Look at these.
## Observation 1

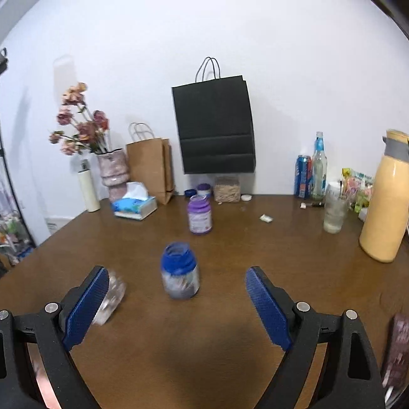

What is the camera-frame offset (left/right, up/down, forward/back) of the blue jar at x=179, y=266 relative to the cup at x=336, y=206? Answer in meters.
left 0.428 m, down 0.105 m, back 0.081 m
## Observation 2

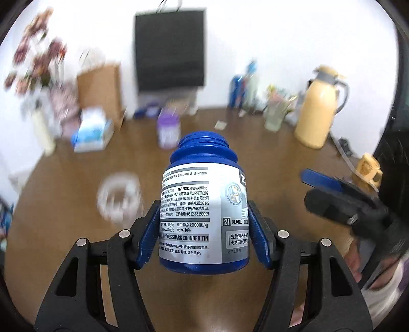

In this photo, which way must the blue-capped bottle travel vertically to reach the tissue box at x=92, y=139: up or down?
up
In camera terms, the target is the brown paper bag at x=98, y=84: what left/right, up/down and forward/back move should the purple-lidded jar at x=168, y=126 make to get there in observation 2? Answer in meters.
left 0.302 m, up 0.199 m, forward 0.043 m
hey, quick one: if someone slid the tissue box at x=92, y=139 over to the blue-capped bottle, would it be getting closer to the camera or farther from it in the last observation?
closer
